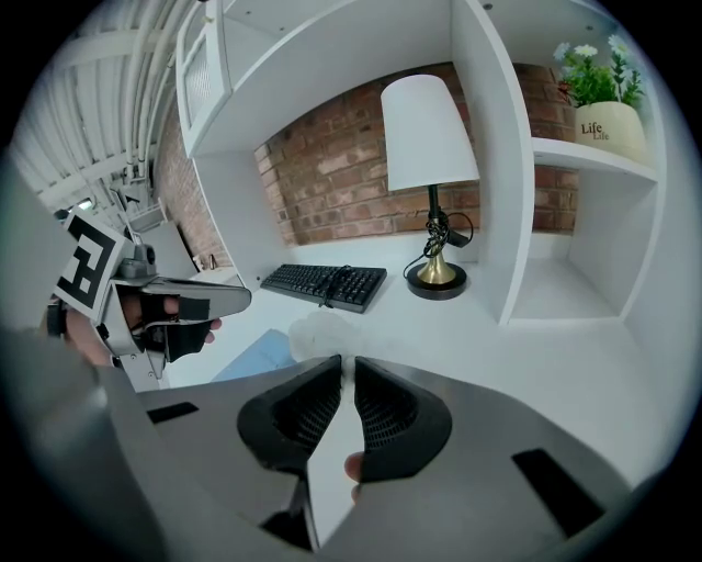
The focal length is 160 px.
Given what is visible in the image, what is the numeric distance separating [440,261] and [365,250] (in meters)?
0.248

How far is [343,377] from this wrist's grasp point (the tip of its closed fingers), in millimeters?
16

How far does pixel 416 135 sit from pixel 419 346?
303 millimetres

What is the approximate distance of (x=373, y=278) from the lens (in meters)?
0.370

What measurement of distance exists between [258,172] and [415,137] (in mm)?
610

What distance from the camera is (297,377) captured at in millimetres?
79

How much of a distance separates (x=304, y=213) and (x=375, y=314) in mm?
526

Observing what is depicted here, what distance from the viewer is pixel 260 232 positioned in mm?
572

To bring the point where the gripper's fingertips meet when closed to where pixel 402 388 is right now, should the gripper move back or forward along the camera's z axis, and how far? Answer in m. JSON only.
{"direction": "back", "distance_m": 0.037}

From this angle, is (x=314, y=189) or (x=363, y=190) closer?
(x=363, y=190)

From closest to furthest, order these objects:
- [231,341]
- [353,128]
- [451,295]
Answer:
[451,295], [231,341], [353,128]

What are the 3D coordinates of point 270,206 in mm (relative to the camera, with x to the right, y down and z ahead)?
(-325, -289, 601)

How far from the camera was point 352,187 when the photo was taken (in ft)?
1.642

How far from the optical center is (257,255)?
567mm

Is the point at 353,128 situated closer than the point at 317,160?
Yes

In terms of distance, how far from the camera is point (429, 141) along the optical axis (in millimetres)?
174

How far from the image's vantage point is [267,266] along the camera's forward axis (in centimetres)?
60.5

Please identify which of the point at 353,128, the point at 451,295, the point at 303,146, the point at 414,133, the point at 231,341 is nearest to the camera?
the point at 414,133

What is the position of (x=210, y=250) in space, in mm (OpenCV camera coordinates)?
(-1394, -275, 1340)

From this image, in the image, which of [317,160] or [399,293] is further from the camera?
[317,160]

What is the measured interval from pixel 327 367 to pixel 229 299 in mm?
119

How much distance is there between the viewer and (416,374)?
81 mm

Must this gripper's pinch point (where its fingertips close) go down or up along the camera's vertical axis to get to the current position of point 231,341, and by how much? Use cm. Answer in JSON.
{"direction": "down", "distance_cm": 9.8}

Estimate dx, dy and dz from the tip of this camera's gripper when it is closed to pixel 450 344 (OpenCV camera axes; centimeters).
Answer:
(15.4, 4.4, 10.9)

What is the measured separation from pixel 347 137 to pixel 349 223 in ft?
0.923

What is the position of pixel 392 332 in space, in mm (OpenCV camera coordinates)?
(69, 90, 267)

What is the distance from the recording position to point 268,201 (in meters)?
0.589
